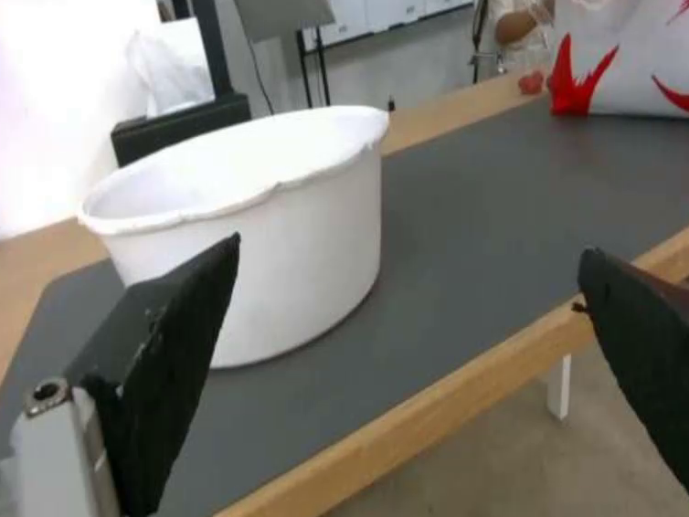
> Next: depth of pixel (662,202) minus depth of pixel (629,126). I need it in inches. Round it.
roughly -6 inches
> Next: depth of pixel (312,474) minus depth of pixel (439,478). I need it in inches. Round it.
roughly -37 inches
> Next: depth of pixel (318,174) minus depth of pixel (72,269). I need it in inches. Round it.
roughly -11 inches
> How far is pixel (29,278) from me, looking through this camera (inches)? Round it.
roughly 22 inches
